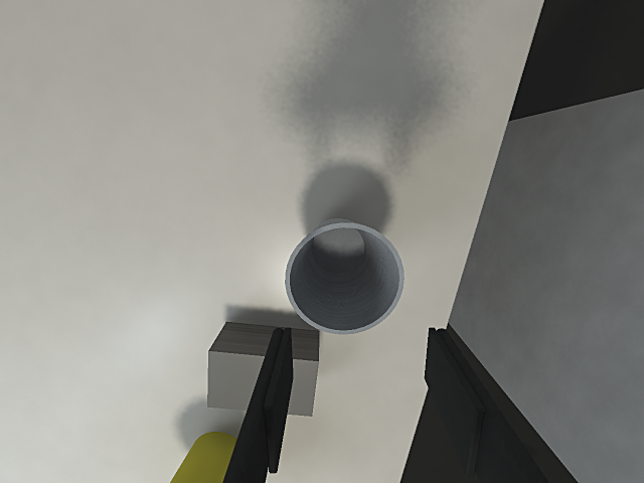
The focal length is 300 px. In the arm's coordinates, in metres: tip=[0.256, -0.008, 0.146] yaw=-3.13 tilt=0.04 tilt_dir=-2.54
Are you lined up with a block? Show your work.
Block: at (245, 362)
Spot straight below the gripper: (337, 247)
Gap right in the picture ≈ -0.077 m
Gap up in the picture ≈ -0.084 m
Picture right, in the arm's axes = (cos(yaw), sin(yaw)) = (cos(-3.13), sin(-3.13)) = (-1.000, -0.012)
Picture up, in the arm's axes = (-sin(yaw), cos(yaw)) = (0.012, -1.000)
Move = gap right · picture right + gap up · picture up = -0.077 · (-1.000, -0.012) + (-0.084) · (0.012, -1.000) = (0.076, 0.085) m
New position = tip + move = (0.256, -0.008) + (0.076, 0.085) = (0.332, 0.077) m
Length of the move = √(0.076² + 0.085²) = 0.114 m
Lined up (within 0.02 m)? 0.114 ≥ 0.02, so no
